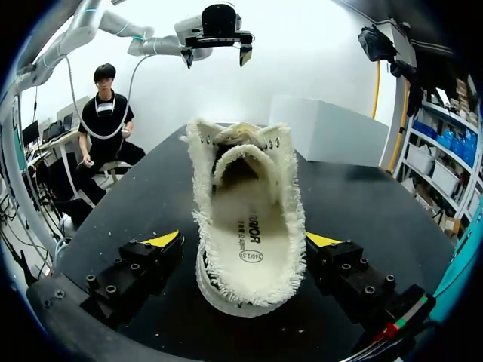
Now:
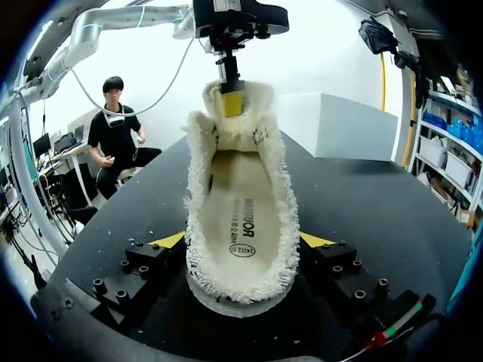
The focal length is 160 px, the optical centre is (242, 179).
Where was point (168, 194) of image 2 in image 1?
[167, 193]
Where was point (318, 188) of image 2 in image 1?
[311, 191]
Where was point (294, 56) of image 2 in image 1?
[290, 57]
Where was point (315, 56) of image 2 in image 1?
[311, 59]
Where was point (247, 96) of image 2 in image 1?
moved
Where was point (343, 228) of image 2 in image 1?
[335, 230]
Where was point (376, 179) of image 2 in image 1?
[364, 185]
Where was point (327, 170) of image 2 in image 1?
[319, 175]
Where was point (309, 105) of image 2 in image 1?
[305, 110]
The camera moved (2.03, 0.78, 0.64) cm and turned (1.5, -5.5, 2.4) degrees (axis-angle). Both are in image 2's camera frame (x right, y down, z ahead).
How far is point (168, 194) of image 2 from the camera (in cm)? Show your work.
Same point in image 1: (167, 193)
Lens distortion: too large to triangulate
Estimated depth ~ 20.1 cm
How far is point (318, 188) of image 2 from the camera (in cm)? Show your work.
Same point in image 1: (311, 191)
Lens distortion: too large to triangulate
Estimated depth ~ 21.1 cm
